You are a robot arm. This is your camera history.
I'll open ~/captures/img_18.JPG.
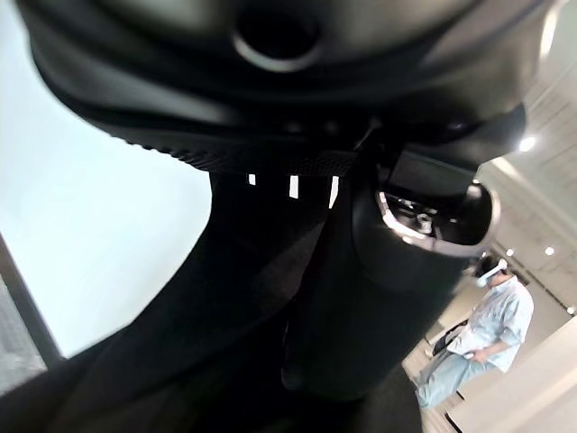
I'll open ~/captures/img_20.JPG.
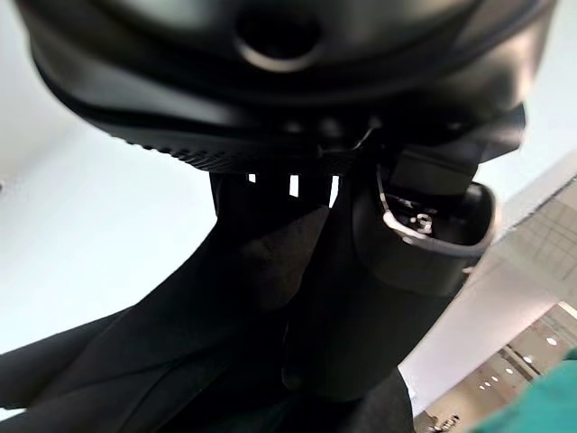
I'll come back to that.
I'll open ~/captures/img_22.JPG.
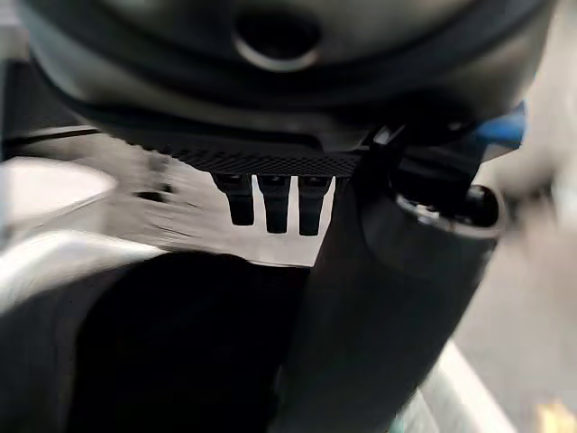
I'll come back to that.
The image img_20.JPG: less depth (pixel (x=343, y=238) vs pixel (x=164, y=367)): pixel (x=343, y=238)
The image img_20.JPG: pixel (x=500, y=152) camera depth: 6.2 cm
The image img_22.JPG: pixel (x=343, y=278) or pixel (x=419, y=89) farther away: pixel (x=343, y=278)
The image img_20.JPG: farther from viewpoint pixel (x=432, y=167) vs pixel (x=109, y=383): pixel (x=109, y=383)
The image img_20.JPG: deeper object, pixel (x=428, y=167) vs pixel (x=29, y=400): pixel (x=29, y=400)
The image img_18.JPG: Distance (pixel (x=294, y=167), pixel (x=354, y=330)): 4.6 cm
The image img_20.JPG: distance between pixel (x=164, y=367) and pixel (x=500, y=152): 12.3 cm
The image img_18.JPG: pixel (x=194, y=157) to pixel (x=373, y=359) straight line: 7.2 cm
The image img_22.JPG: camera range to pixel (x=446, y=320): 6.4 cm
